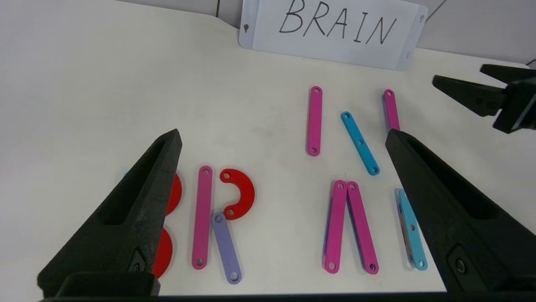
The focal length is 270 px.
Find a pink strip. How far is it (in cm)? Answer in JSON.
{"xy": [202, 229], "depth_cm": 33.2}
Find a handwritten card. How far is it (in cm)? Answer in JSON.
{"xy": [352, 32], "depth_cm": 49.3}
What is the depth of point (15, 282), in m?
0.274
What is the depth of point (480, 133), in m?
0.534
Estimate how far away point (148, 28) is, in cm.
43.8
